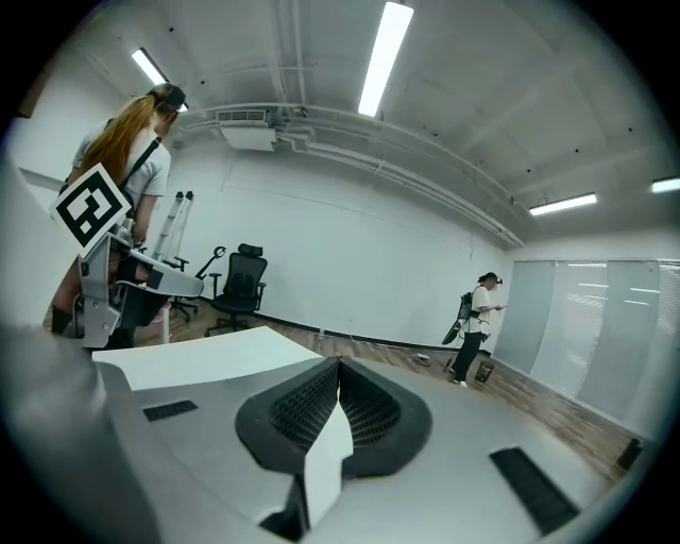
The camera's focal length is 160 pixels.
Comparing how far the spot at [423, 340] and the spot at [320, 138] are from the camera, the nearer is the spot at [320, 138].
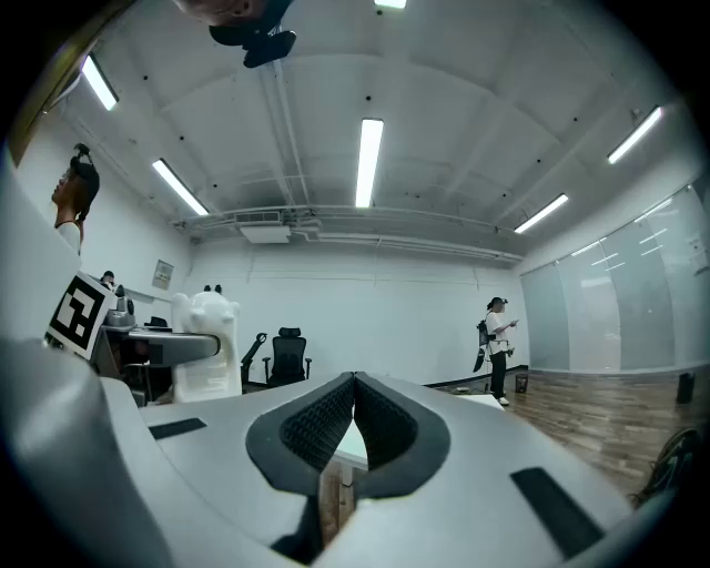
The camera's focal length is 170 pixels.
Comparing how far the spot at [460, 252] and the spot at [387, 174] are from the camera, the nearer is the spot at [387, 174].
